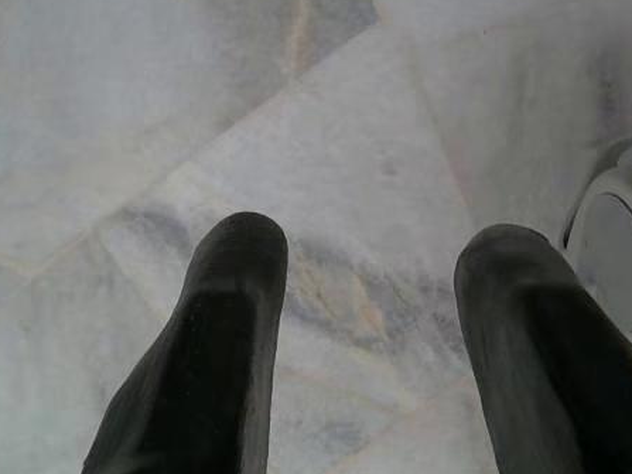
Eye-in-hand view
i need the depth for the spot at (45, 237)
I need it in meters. About 0.568 m
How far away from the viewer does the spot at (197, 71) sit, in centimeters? About 57.2 cm
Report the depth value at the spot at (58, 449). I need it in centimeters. About 53.6 cm
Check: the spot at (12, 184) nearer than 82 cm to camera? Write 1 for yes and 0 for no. 1
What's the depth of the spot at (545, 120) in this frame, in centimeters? About 52.4 cm
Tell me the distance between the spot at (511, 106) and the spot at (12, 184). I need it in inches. About 19.6 in
